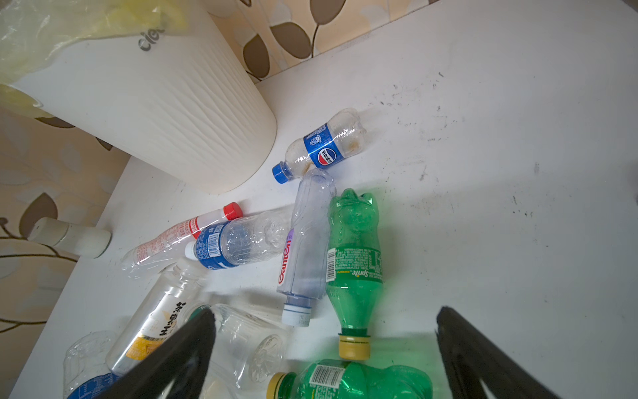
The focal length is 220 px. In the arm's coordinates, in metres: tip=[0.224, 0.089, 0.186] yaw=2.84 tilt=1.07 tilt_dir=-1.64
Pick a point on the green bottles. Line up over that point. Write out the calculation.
Green bottles: pixel (355, 256)
Spot straight below the gripper: (390, 332)
Error right in the picture ≈ -0.016 m
Error up in the picture ≈ 0.060 m
Picture right, in the arm's axes = (cos(yaw), sin(yaw)) = (cos(2.84), sin(2.84)) = (-0.955, 0.297)
Picture up, in the arm's axes = (-sin(yaw), cos(yaw)) = (-0.297, -0.955)
Move = error right * picture right + error up * picture up = -0.016 * (-0.955, 0.297) + 0.060 * (-0.297, -0.955) = (-0.003, -0.062) m
Goal = tip + move = (0.224, 0.089) + (-0.003, -0.062) = (0.221, 0.027) m
Length of the move = sqrt((-0.003)^2 + (-0.062)^2) = 0.062 m
Lined up before moving (within 0.02 m)? 0.062 >= 0.02, so no
